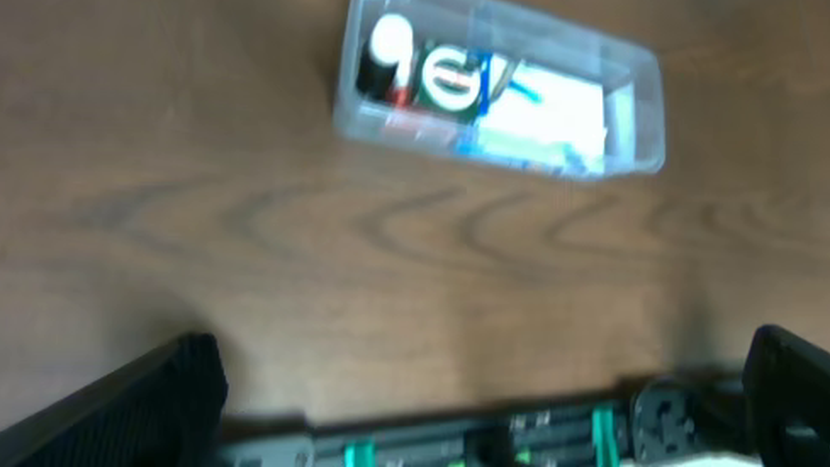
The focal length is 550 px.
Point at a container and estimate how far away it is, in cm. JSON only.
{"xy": [525, 94], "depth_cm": 54.7}
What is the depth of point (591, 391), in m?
0.543
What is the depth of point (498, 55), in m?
0.570
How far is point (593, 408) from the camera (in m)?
0.524
